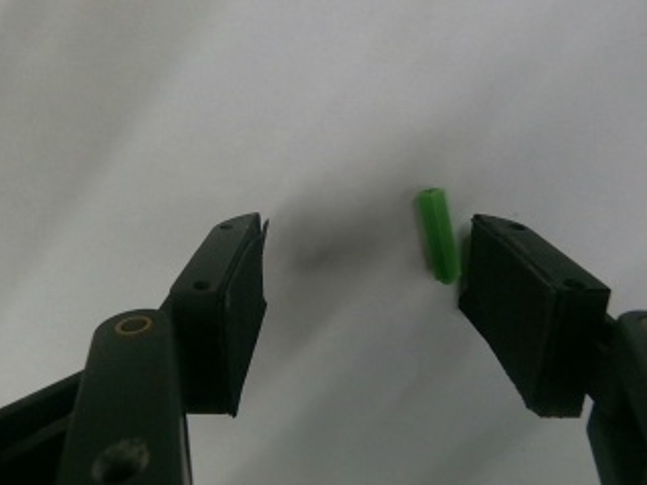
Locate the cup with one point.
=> I can't tell, because I don't see any cup.
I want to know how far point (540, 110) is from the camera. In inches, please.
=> 4.3 in
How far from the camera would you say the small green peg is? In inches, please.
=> 4.5 in
